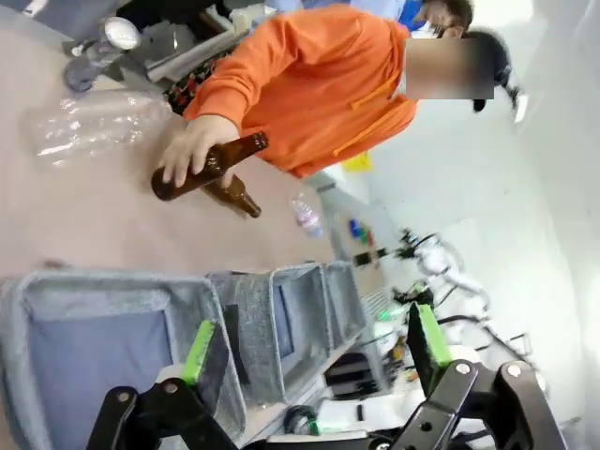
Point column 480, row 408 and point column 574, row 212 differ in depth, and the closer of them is point column 480, row 408.
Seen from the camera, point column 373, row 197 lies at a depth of 3.81 metres.
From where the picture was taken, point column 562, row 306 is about 2.85 metres away.
